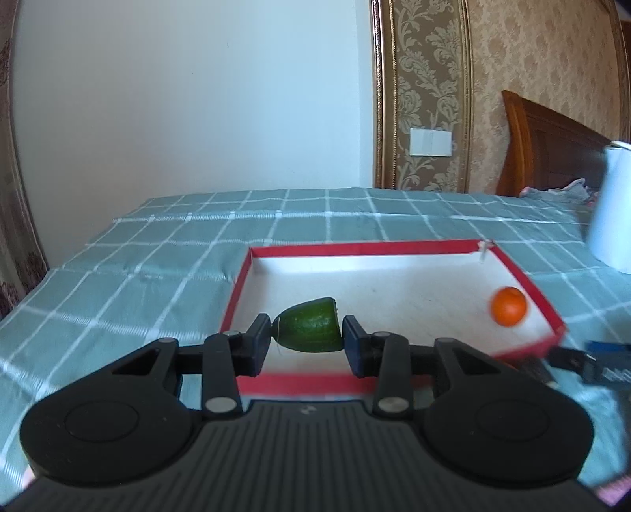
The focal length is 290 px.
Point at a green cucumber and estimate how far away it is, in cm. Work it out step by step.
Pixel: (307, 326)
Edges: (300, 303), (309, 352)
Size in pixels = √((309 − 300)² + (352 − 303)²) = 50 px
Physical size ≈ 2.6 cm
Depth = focal length × physical size ÷ size in pixels = 290 × 2.6 ÷ 50 = 15.1 cm
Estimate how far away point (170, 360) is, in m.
0.079
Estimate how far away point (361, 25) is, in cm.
69.3
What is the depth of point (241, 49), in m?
0.690
